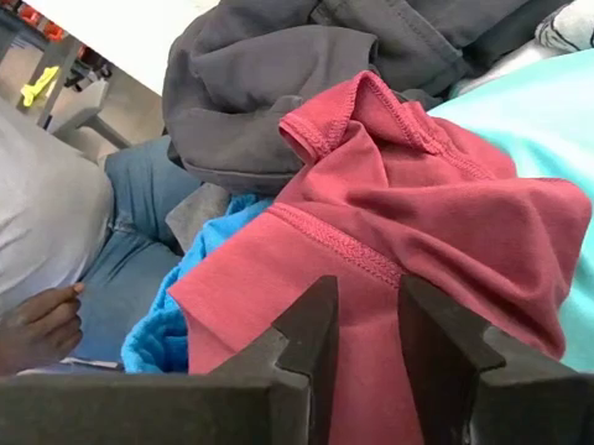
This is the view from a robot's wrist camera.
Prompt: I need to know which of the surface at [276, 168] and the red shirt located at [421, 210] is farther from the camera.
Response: surface at [276, 168]

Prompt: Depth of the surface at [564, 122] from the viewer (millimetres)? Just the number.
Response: 140

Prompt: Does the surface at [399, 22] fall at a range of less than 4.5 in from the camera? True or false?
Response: False.

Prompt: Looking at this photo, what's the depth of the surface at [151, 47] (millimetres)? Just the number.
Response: 386

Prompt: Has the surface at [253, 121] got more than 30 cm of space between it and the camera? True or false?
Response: False.

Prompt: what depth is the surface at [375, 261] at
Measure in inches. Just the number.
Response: 4.3

